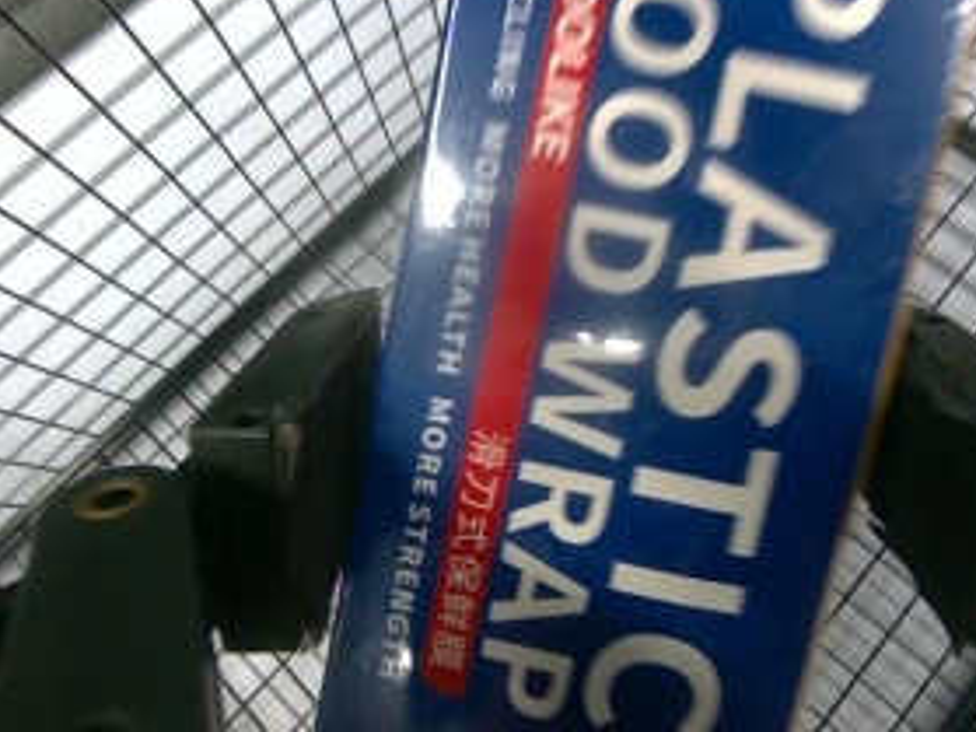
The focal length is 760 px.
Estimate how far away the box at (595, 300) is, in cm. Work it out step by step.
True size ≈ 4.9 cm
Endpoints: (404, 264), (888, 356)
Size in pixels = √((888 − 404)² + (356 − 264)²) = 493 px
Depth = focal length × true size / size in pixels = 760 × 4.9 / 493 = 7.6 cm
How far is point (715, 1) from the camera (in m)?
0.075
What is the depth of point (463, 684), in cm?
8.2
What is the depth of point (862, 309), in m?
0.077
